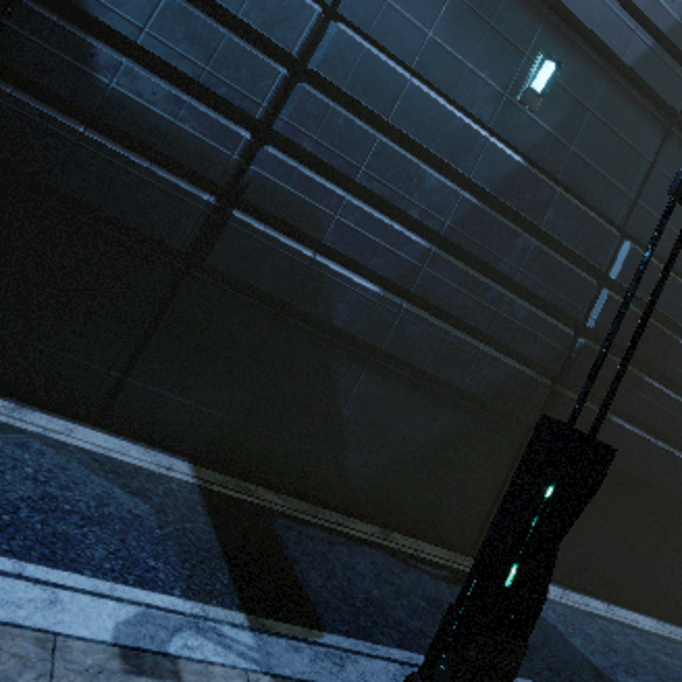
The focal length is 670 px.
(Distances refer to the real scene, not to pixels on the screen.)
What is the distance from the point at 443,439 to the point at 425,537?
1.62 metres

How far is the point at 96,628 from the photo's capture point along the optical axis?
4.87m

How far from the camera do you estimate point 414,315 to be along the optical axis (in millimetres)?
9648

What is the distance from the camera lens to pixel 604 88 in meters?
10.2

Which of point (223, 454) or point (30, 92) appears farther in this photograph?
point (223, 454)

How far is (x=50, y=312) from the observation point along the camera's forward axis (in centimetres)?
844

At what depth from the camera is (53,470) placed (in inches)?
276

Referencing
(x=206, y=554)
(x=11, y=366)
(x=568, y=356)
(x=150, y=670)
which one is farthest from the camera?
(x=568, y=356)

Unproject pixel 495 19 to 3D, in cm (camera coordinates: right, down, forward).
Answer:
(234, -485, 936)

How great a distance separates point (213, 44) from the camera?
8.13m

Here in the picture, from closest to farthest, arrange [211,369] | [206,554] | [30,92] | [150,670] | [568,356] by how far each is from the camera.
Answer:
[150,670] → [206,554] → [30,92] → [211,369] → [568,356]

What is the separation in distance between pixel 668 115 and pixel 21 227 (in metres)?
9.92

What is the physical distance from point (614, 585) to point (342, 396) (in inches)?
270

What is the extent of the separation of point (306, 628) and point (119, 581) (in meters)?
1.58

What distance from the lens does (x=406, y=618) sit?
23.7 ft

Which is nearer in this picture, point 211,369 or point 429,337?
point 211,369

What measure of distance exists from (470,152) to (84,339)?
5627 millimetres

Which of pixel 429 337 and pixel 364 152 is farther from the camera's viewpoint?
pixel 429 337

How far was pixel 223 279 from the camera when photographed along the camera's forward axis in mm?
8938

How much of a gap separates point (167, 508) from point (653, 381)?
8543 mm

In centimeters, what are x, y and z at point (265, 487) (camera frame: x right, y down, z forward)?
(-91, 192, 956)

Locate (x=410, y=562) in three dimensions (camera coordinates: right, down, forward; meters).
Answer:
(1.02, 2.92, 9.19)

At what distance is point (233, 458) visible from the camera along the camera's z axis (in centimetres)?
946
